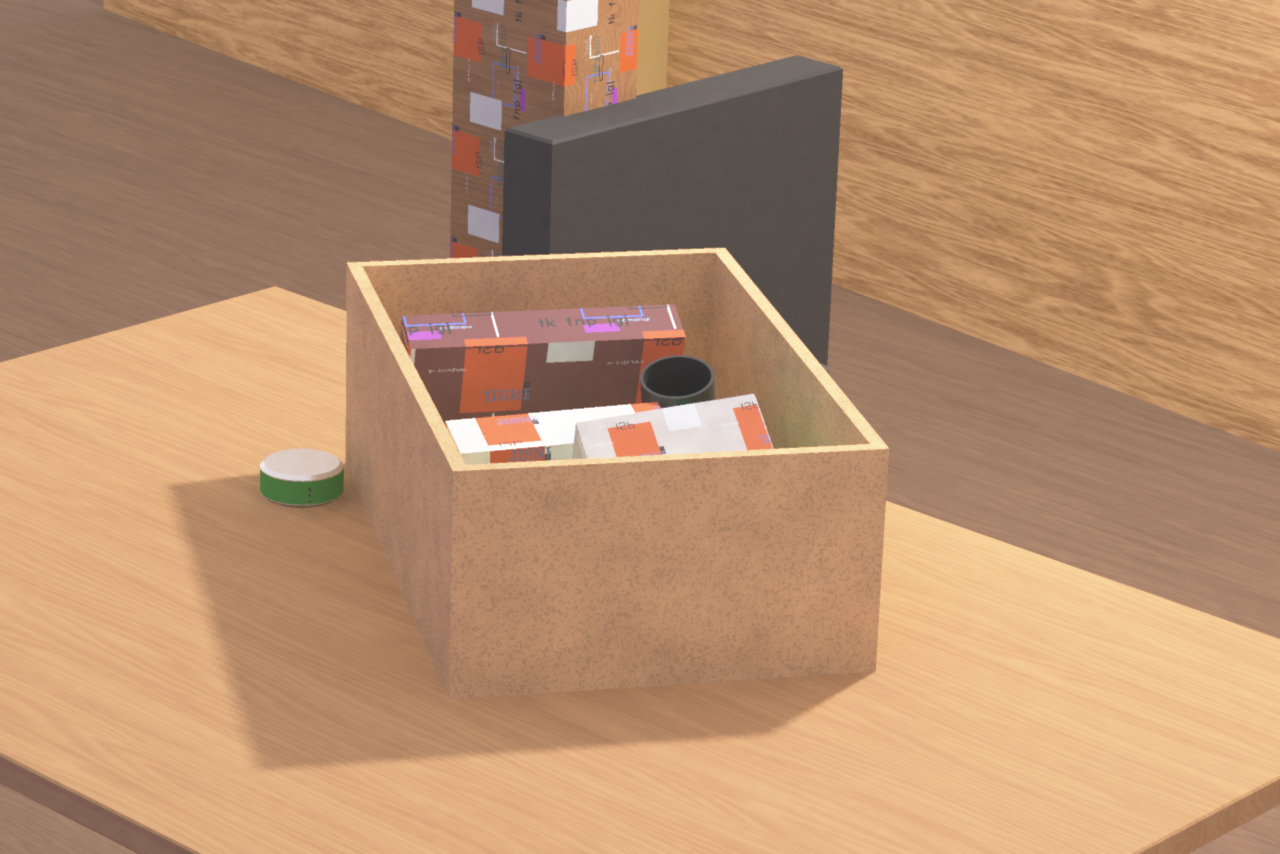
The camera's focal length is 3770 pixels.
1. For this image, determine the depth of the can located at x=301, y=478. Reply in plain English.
3.80 m, roughly.
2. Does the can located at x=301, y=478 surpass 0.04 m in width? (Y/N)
Y
